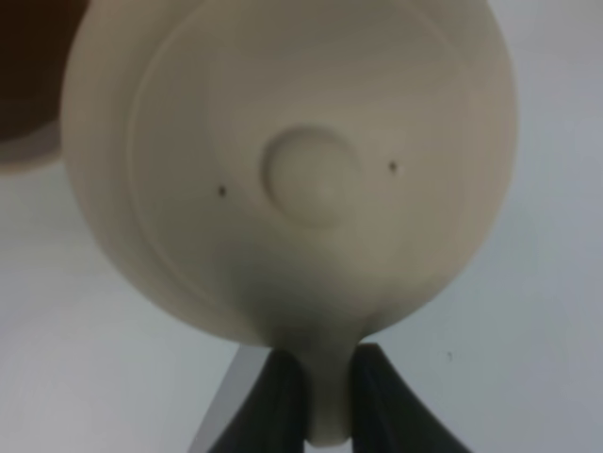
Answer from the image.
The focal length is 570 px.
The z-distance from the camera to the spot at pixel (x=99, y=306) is 27.5 cm.
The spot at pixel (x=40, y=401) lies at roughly 28.1 cm from the camera.
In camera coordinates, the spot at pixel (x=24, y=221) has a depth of 21.9 cm.
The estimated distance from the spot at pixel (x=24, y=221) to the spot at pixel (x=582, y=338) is 32.9 cm.
